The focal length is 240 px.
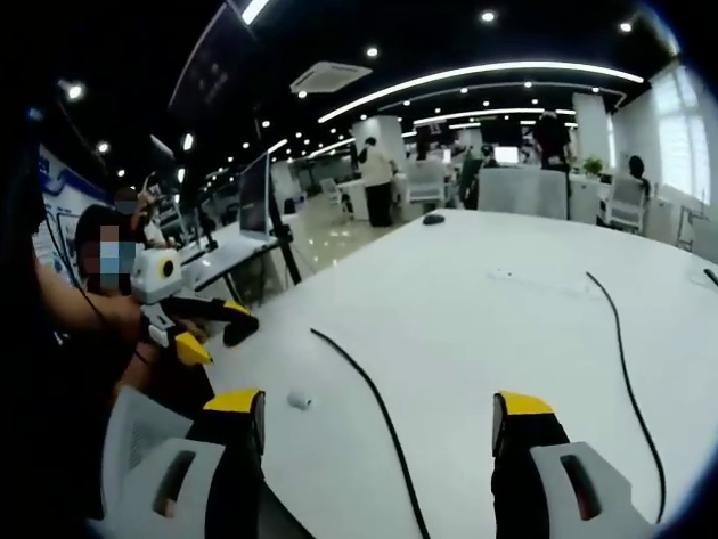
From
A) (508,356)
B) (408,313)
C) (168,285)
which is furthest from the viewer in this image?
(408,313)

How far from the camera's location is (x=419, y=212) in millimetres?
3389

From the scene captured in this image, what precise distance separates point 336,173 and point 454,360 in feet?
18.750

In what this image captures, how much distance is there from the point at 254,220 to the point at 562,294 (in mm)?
826

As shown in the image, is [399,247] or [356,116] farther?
[356,116]

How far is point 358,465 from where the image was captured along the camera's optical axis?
0.202 meters

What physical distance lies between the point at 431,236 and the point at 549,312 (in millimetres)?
534

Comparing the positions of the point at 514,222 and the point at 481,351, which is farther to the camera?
the point at 514,222

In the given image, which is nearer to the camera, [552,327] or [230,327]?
[552,327]

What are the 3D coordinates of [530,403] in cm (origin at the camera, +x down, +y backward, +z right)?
(5.8, -7.2, 7.3)

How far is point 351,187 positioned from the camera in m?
4.044

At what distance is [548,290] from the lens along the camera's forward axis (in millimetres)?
392

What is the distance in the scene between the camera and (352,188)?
4045 millimetres

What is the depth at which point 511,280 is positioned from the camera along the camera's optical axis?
0.461 meters

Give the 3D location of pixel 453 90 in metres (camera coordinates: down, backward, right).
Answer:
(-3.829, -3.784, 1.926)

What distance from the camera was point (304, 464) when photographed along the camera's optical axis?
0.209 metres

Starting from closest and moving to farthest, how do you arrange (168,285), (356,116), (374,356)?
(168,285) → (374,356) → (356,116)

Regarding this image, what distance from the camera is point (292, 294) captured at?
63.4 cm

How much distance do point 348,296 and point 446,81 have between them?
5.014 meters

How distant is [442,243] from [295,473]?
0.726 metres

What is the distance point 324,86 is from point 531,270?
343.7cm

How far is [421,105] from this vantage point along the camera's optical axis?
186.95 inches

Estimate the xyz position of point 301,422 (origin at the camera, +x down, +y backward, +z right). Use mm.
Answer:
(204, -270, -80)
